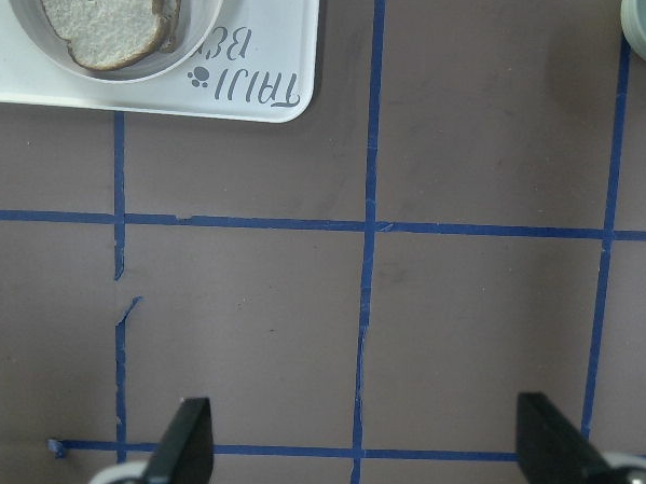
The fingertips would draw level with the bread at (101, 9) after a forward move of 29.7 centimetres.
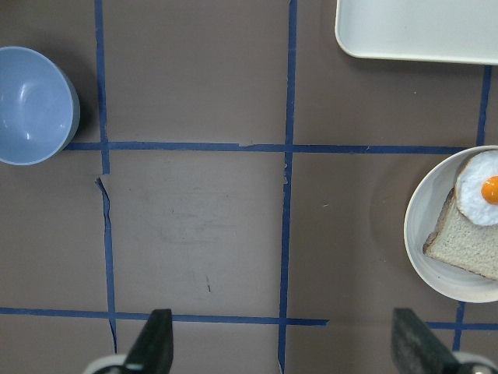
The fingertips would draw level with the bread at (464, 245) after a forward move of 29.5 centimetres.
